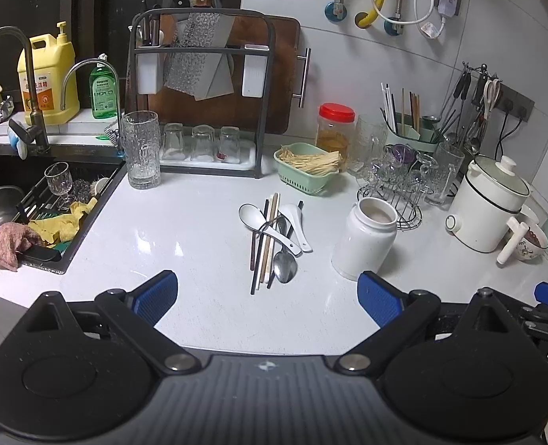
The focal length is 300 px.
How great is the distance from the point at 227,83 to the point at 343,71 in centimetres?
32.3

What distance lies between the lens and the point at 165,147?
2.280 ft

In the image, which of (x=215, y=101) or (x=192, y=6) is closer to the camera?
(x=192, y=6)

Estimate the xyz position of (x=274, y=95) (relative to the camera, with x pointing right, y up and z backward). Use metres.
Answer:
(0.001, 0.308, -0.678)

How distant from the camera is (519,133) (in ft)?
2.579

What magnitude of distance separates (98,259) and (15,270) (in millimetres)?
178

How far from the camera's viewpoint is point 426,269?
21.30 inches

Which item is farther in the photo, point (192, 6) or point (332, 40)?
point (332, 40)

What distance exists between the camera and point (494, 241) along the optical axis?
57.6cm

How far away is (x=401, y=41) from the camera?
0.636 m

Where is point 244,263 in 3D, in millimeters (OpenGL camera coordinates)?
(-50, -70, -501)

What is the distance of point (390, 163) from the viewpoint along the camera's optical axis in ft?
2.095

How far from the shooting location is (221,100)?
26.53 inches

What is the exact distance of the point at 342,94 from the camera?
74.0 cm

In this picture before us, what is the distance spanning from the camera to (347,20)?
0.608m

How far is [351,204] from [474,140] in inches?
18.12

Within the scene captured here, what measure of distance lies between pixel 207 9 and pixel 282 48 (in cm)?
22.6

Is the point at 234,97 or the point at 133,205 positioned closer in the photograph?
the point at 133,205

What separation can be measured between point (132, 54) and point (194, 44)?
0.435 ft

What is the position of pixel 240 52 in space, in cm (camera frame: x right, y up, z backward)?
(-6.5, 33.5, -51.7)

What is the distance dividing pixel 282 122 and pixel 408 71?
1.283 feet

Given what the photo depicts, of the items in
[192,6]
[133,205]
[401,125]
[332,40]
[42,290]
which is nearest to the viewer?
[42,290]

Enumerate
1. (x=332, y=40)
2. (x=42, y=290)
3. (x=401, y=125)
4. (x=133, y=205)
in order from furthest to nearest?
(x=401, y=125)
(x=332, y=40)
(x=133, y=205)
(x=42, y=290)
